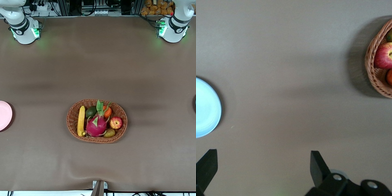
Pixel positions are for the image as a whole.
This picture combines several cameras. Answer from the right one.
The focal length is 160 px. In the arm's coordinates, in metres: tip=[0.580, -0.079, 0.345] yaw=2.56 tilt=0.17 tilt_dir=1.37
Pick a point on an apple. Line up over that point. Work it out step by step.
Apple: pixel (388, 55)
Where the gripper would land: (263, 92)
Gap right in the image ≈ 0.338 m
Gap up in the image ≈ 0.108 m
Image right, in the arm's axes = (cos(yaw), sin(yaw)) = (cos(2.56), sin(2.56)) = (-0.836, 0.549)
Image up, in the arm's axes = (-sin(yaw), cos(yaw)) = (-0.549, -0.836)
Move = gap right × image right + gap up × image up = 0.338 × (-0.836, 0.549) + 0.108 × (-0.549, -0.836) = (-0.342, 0.095) m
Target = tip + move = (0.580, -0.079) + (-0.342, 0.095) = (0.238, 0.016) m
Distance to move = √((-0.342)² + 0.095²) = 0.355 m
Lined up already (within 0.02 m)? 0.355 ≥ 0.02, so no
